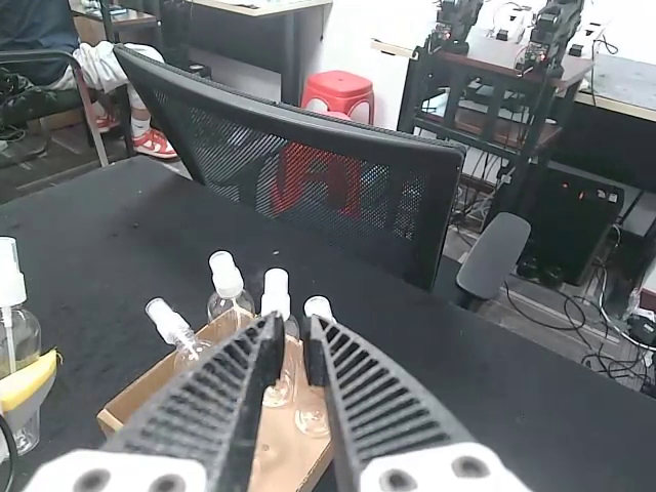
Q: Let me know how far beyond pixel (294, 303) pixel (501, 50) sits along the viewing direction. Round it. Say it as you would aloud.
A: sixty-one centimetres
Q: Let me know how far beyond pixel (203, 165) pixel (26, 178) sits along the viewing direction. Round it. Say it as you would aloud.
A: one hundred seventeen centimetres
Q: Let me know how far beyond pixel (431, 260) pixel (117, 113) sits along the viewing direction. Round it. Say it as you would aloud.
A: one hundred forty-four centimetres
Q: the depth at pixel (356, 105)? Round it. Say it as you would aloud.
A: one hundred eighty-five centimetres
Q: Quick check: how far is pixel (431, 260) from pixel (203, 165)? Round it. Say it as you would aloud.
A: thirty-two centimetres
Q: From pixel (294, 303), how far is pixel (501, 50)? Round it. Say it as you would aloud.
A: ninety-three centimetres
